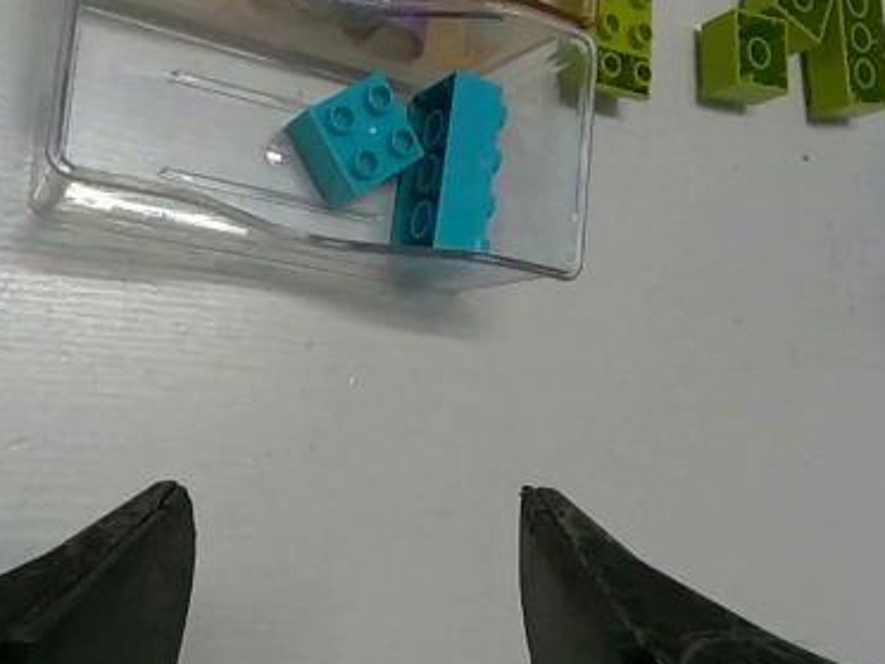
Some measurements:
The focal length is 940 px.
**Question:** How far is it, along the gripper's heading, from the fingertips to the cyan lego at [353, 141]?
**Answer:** 176 mm.

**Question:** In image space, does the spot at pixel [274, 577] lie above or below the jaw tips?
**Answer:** Below.

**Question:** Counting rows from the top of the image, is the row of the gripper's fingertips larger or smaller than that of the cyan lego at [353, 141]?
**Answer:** Larger.

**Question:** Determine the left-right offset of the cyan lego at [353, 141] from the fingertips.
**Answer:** 7 mm left.

